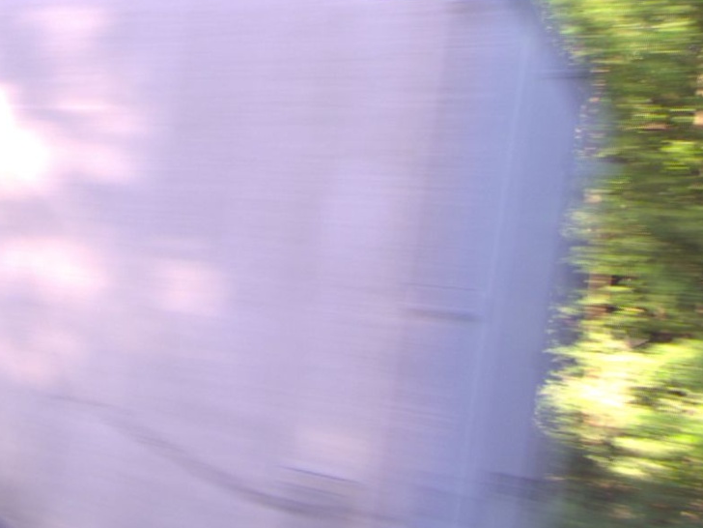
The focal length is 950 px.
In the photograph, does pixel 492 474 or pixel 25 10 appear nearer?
pixel 492 474

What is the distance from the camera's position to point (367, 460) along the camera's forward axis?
281 cm

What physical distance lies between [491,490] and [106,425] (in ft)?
4.45

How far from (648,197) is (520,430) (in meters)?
6.53

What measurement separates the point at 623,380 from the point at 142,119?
8977 millimetres

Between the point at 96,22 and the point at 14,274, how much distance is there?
95 cm

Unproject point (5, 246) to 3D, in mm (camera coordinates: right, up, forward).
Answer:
(-1317, 67, 3487)

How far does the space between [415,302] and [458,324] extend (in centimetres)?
16

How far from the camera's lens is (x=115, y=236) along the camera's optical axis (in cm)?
330

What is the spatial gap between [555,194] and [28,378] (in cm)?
211

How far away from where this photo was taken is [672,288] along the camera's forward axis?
894 centimetres

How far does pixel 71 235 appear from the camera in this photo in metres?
3.37

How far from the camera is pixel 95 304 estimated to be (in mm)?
3289

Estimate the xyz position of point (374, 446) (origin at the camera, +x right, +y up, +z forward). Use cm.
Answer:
(6, -52, 281)

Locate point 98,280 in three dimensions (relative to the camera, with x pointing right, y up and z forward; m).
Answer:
(-0.90, -0.06, 3.30)

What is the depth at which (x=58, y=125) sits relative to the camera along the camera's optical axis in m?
3.50

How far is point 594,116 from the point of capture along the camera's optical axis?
4374 mm

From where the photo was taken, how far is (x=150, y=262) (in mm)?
3237

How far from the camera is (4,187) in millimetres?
3572
